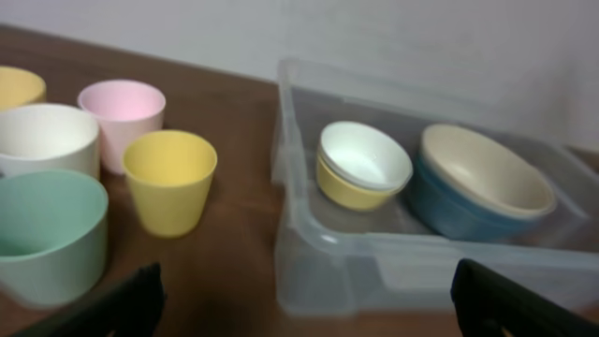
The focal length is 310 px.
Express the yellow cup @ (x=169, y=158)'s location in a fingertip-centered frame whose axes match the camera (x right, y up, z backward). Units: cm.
(-13.1, 4.4, -20.8)
